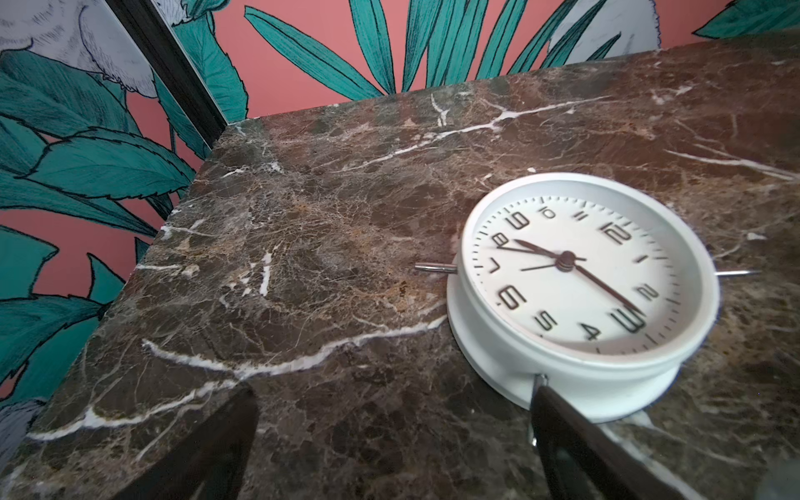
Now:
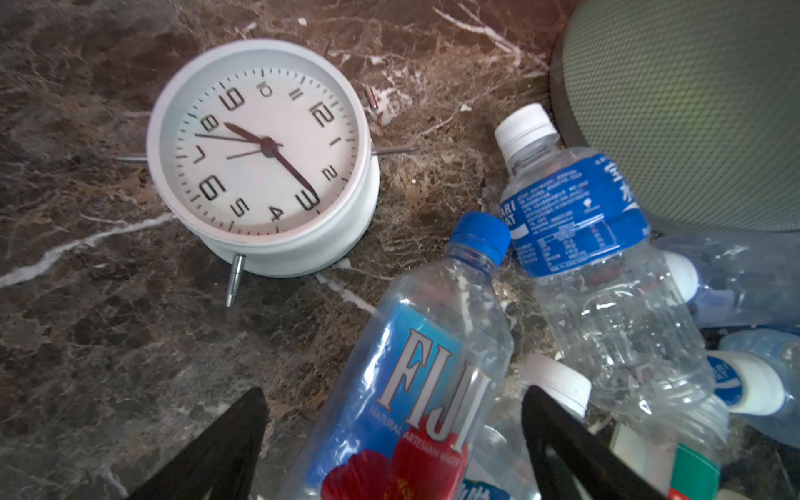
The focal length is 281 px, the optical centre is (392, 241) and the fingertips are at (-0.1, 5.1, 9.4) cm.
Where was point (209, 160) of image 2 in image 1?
[504, 271]
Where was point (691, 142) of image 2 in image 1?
out of view
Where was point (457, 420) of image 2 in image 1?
out of view
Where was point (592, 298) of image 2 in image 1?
out of view
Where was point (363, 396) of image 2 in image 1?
out of view
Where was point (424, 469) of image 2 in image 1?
out of view
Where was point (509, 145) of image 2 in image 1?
out of view
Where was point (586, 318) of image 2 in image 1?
out of view
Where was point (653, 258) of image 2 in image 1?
out of view
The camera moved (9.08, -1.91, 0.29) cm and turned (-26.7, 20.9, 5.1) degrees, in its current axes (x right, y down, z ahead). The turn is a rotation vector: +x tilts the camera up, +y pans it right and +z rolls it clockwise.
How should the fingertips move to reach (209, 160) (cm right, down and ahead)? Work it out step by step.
Same point in image 1: (504, 271)
Lens distortion: small
Corrected for the turn = (504, 271) rotated by (26.7, -20.9, -5.1) degrees = (394, 131)
Parallax in x = 394 - 209 = 185 px
Pixels from centre = 394 - 392 = 2 px
Depth = (focal length * move right - pixels from centre * move ahead) / parallax = (281 * 9.08 - 2 * 0.29) / 185 = (2551.48 - 0.58) / 185 = 2550.9 / 185 = 13.8 cm
Right of the camera ≈ -8.9 cm
Down from the camera ≈ -3.7 cm
From the fingertips = (right, down, depth) - fingertips = (-8.9, -3.7, 13.8) - (-0.1, 5.1, 9.4) = (-8.8, -8.8, 4.4) cm
Would the fingertips close on that exact spot? no
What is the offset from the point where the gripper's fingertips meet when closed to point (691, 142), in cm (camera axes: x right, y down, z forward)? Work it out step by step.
Same point in image 1: out of view, so can't triangulate
Depth by eye ≈ 16.2 cm
Right of the camera ≈ 17.4 cm
Down from the camera ≈ -5.3 cm
From the fingertips = (right, down, depth) - fingertips = (17.4, -5.3, 16.2) - (-0.1, 5.1, 9.4) = (17.5, -10.4, 6.8) cm
Would the fingertips close on that exact spot? no
